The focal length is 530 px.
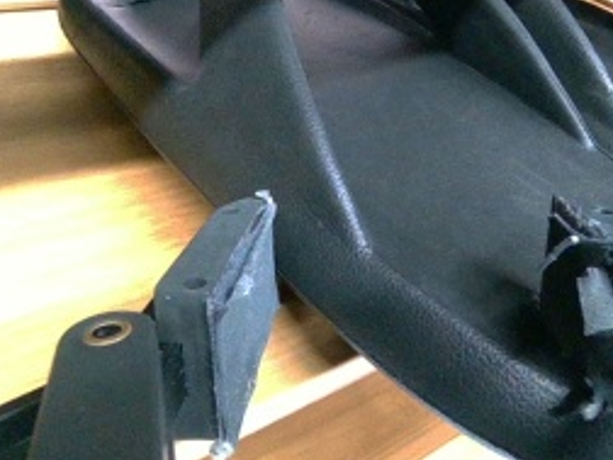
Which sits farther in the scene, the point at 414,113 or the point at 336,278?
the point at 414,113

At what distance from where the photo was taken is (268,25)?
12.1cm

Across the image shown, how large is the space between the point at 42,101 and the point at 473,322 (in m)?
0.162

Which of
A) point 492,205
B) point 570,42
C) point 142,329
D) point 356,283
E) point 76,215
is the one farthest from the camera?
point 570,42

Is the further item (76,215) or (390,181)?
(76,215)

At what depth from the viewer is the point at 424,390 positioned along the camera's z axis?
86 mm

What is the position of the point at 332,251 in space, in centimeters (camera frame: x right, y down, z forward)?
(0.5, 0.4, 9.7)

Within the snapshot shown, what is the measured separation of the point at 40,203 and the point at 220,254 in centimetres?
8.9

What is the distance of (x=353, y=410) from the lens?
0.306m

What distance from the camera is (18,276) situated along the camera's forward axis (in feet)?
0.424

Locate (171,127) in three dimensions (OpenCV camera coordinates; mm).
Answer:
(-35, -27, 143)

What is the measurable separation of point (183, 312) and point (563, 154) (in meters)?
0.123

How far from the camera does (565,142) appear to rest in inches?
6.05

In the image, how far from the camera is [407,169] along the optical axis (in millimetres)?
127

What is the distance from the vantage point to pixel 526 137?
6.04 inches

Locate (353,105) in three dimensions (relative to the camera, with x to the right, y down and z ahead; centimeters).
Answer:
(1.5, -3.7, 15.8)

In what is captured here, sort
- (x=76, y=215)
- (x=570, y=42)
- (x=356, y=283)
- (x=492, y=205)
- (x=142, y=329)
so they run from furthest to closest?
1. (x=570, y=42)
2. (x=76, y=215)
3. (x=492, y=205)
4. (x=356, y=283)
5. (x=142, y=329)

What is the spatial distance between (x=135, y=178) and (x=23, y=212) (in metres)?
0.029

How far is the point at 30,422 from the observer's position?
0.069 m

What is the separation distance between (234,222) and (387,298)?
1.14 inches

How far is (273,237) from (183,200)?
2.24 inches

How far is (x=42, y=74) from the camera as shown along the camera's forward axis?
196 millimetres
